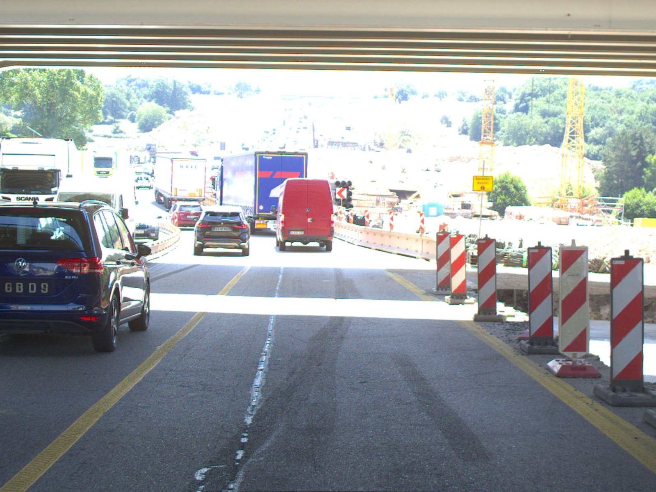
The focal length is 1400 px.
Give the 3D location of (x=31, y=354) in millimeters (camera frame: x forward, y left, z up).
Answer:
(15094, 3187, -1162)

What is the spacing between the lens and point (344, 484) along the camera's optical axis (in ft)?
26.8

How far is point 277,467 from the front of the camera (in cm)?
867

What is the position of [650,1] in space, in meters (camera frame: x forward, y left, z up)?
(29.23, -6.71, 5.04)

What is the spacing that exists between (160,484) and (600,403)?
199 inches

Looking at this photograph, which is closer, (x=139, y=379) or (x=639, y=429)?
(x=639, y=429)

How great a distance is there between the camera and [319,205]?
49759 mm

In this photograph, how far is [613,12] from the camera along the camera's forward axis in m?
29.4

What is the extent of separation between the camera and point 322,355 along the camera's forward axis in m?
15.6

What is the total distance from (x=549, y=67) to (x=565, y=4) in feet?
24.3

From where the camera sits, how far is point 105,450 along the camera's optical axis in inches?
357

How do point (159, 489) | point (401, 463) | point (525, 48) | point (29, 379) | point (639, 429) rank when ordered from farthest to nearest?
point (525, 48), point (29, 379), point (639, 429), point (401, 463), point (159, 489)

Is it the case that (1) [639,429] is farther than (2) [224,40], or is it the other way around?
(2) [224,40]

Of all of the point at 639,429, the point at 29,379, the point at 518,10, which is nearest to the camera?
the point at 639,429

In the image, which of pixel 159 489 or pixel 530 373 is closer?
pixel 159 489

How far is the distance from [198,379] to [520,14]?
18.4 metres

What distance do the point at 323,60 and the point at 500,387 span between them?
86.0ft

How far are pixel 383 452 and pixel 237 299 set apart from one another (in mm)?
15395

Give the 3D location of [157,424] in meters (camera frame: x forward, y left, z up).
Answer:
(10.33, 1.26, -1.30)

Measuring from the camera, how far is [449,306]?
23.8 m

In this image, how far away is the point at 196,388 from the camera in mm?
12496

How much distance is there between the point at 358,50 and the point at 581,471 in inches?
1126

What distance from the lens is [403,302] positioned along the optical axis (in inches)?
963
